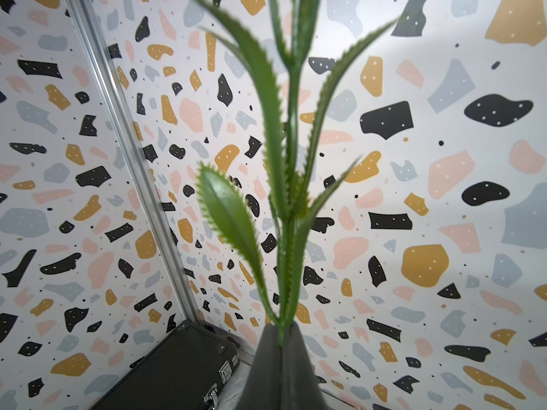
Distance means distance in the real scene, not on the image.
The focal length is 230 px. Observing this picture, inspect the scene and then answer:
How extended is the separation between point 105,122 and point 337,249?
0.54m

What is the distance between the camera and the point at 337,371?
0.47 m

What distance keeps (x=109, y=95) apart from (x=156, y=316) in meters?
0.51

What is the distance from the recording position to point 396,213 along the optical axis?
0.30 metres

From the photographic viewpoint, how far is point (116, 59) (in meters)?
0.48

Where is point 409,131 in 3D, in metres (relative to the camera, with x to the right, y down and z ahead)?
(0.160, -0.081, 0.263)

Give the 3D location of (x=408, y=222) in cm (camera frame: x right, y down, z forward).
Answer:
(18.0, 2.2, 29.9)

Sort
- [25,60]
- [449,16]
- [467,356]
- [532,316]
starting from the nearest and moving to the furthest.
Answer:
[449,16], [532,316], [467,356], [25,60]

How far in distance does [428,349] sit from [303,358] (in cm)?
39.1

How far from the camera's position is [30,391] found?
0.44 meters

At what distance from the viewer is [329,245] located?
1.236 ft

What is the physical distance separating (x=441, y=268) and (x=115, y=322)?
66.3 centimetres

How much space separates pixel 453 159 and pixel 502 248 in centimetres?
11.2

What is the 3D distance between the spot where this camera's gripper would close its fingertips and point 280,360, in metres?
0.02

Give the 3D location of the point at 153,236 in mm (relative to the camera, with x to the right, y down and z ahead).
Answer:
(-308, 76, 606)

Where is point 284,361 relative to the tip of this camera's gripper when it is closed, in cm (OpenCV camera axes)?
(-0.1, -0.4, -2.3)

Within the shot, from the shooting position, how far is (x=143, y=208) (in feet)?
1.91

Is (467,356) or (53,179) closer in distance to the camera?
(467,356)

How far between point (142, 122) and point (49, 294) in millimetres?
362

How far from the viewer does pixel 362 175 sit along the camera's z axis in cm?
30.9

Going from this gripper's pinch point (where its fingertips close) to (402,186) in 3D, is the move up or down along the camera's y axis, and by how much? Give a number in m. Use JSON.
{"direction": "up", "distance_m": 0.072}

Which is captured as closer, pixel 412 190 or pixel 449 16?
pixel 449 16

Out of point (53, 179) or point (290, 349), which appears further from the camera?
point (53, 179)

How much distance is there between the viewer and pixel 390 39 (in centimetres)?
24.5

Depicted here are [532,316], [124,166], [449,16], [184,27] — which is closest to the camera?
[449,16]

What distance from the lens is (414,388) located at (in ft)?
1.26

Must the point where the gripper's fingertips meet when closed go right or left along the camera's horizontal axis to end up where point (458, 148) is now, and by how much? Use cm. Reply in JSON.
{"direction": "right", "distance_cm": 20.0}
